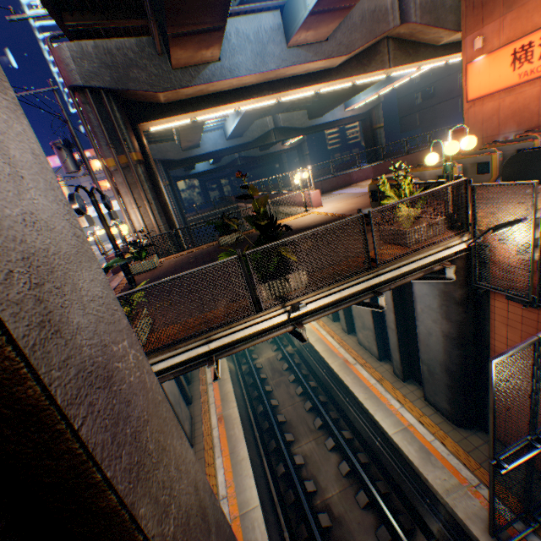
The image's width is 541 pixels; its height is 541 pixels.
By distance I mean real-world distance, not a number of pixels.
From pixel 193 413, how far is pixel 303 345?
22.2 ft

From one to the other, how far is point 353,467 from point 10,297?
10876 mm

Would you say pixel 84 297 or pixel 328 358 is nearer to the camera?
pixel 84 297

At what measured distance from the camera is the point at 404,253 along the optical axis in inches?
223

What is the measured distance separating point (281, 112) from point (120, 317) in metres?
37.2

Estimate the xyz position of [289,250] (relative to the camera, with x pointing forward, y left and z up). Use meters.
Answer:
(4.91, -0.35, 0.36)

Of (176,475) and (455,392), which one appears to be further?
(455,392)

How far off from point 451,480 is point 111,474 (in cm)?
902

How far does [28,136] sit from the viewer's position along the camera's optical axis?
87.5 inches

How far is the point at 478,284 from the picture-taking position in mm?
6395

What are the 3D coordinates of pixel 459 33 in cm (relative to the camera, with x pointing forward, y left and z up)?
(1498, -1047, 1313)

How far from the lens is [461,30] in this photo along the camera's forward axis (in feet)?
41.2

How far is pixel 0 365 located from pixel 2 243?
661mm

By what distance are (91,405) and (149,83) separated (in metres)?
13.8

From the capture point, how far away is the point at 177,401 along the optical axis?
10.3 metres

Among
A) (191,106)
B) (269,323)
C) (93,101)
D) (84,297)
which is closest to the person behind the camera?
(84,297)

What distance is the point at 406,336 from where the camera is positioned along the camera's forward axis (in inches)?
388

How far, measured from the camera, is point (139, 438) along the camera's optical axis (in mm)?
2270

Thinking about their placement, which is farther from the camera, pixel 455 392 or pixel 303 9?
pixel 303 9

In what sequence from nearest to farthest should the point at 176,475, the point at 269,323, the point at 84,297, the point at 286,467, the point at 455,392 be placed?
the point at 84,297
the point at 176,475
the point at 269,323
the point at 455,392
the point at 286,467

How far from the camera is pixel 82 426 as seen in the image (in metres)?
1.63

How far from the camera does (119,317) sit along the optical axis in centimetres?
276

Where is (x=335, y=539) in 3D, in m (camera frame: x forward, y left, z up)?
(7.62, -1.82, -7.59)
